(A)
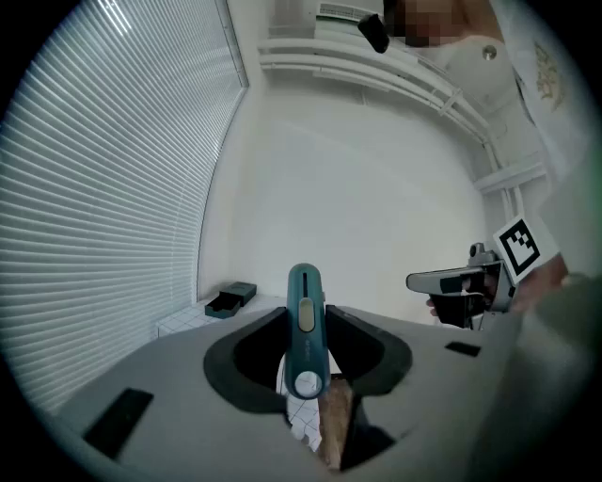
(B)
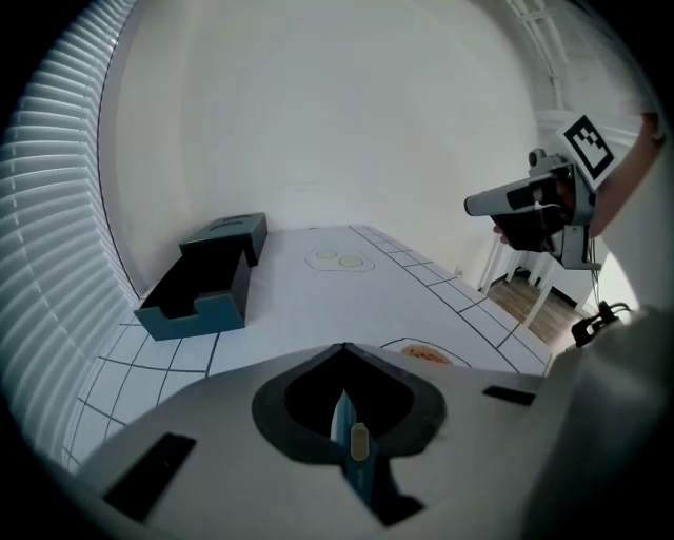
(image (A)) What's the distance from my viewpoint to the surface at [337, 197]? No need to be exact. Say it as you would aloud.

Forty-four inches

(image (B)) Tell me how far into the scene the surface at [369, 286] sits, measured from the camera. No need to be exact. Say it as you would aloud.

Ten inches

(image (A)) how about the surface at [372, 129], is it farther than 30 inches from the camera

Yes

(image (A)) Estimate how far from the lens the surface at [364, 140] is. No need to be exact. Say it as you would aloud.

Fifty inches

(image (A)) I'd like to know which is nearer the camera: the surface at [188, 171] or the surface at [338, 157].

The surface at [188, 171]

